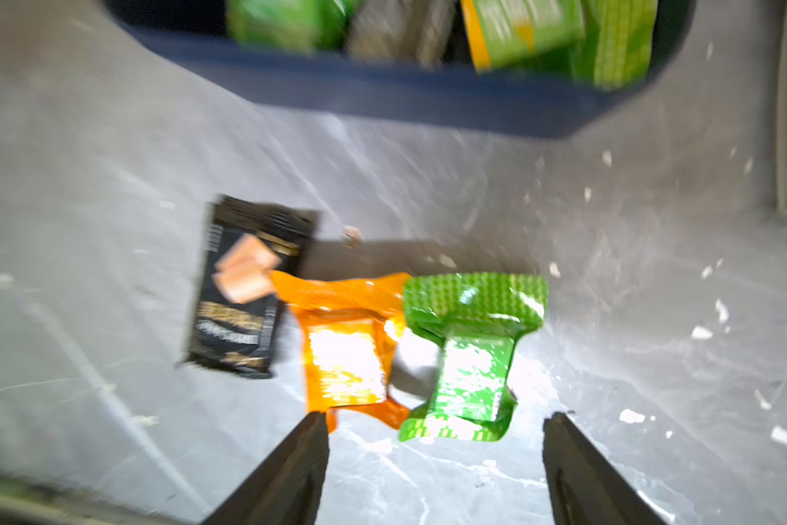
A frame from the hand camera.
### How far must the arm move sideways so the gripper is aligned with the green packet @ [474, 313], in inches? Leave out the unit. Use signs: + is right.
+0.8

### Is the black packet @ [231, 342] right of the gripper or left of it?
left

### how far in front of the tool tip is the green packet @ [474, 313], along the approach
Measure in inches. Leave out the unit.
2.3

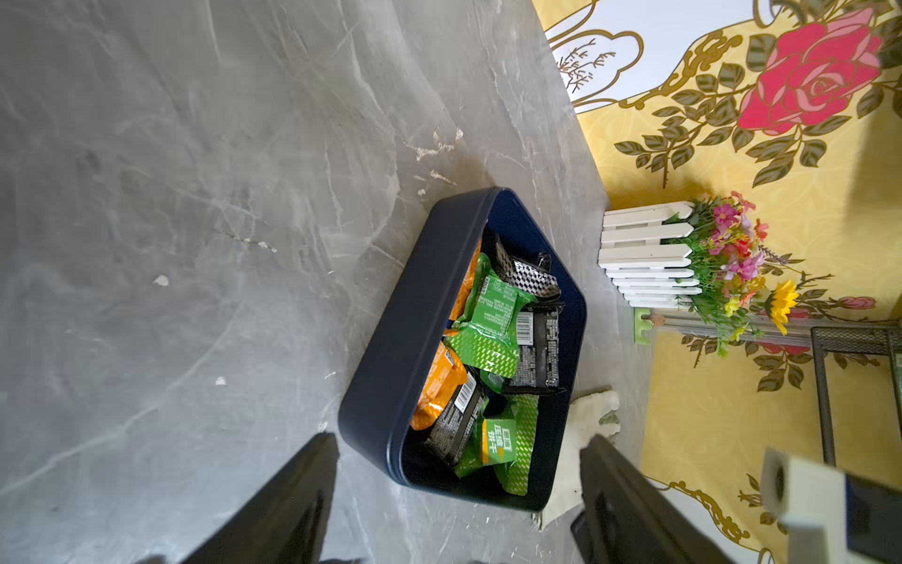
### How far must the arm move sideways so the gripper is aligned with the storage box @ [377, 410], in inches? Leave out the unit. Count right as positive.
-1.6

### how far in front of the tool tip is the storage box @ [377, 410], along the approach
Measure in inches. Leave out the unit.
2.2

